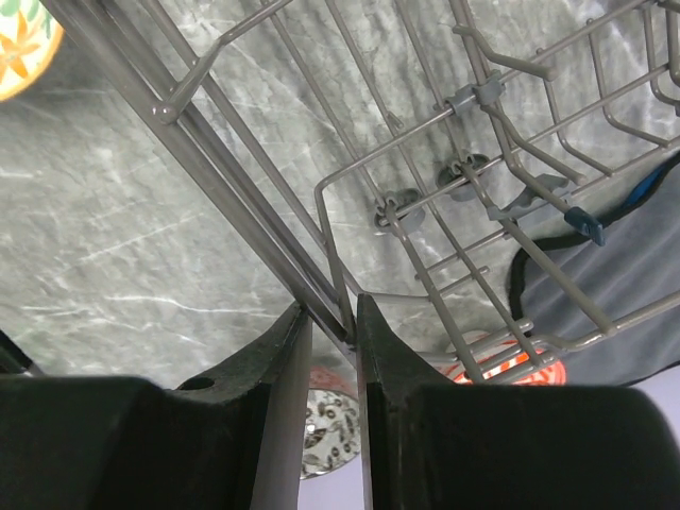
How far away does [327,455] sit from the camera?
36.4 cm

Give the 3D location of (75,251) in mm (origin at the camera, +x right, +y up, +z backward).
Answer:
(-179, 1, -272)

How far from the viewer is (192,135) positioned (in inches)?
4.02

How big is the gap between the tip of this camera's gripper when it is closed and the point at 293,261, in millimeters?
33

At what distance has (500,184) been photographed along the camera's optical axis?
0.301 meters

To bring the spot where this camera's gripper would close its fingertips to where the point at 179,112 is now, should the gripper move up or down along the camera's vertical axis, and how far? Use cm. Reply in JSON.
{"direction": "up", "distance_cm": 5.0}

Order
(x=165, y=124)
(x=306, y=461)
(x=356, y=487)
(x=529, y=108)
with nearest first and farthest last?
(x=165, y=124), (x=529, y=108), (x=306, y=461), (x=356, y=487)

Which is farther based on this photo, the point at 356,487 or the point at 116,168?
the point at 356,487

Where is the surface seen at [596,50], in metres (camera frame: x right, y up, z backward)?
(0.154, 0.125, -0.255)

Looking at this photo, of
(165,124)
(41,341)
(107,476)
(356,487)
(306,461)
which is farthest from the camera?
(356,487)

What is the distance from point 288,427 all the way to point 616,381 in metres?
0.498

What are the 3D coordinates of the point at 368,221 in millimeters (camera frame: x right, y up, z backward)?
(14, 22, -299)

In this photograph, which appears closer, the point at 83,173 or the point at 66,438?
the point at 66,438

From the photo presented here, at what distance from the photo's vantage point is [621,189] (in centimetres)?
32.1

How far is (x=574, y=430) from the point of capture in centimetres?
3.1

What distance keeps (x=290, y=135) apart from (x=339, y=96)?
0.038 m

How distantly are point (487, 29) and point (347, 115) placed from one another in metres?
0.095

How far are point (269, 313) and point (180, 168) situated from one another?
5.11 inches

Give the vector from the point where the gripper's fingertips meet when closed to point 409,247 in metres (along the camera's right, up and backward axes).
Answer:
(0.043, 0.022, -0.111)

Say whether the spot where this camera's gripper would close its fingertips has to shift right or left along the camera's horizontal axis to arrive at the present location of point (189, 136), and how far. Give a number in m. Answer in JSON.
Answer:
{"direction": "left", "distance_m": 0.031}

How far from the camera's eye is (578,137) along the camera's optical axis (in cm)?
29.1

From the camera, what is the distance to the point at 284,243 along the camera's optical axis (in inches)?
4.77

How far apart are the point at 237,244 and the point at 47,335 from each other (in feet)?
0.519

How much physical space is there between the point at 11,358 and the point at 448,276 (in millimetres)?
339

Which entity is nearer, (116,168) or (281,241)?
(281,241)

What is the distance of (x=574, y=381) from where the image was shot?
1.445ft

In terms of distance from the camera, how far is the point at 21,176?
0.792ft
